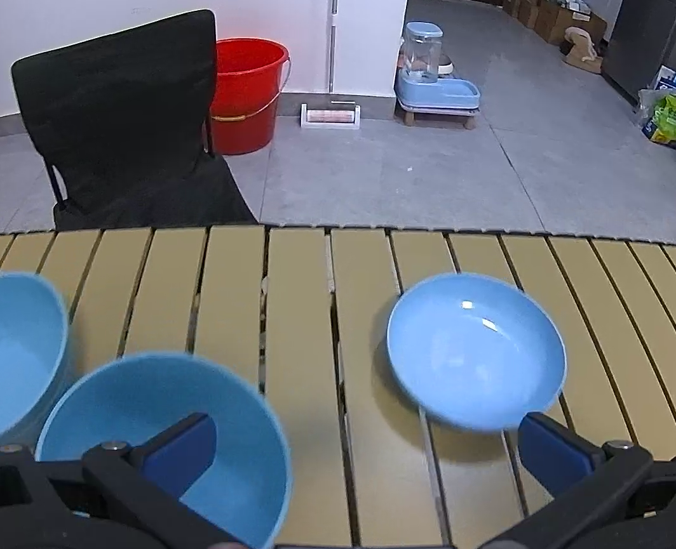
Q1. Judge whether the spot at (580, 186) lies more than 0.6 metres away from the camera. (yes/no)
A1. yes

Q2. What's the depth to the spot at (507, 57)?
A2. 2.32 metres

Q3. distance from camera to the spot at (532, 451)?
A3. 0.12 metres

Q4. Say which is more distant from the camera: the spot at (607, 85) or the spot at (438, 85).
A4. the spot at (607, 85)

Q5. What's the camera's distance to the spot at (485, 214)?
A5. 1.30 metres

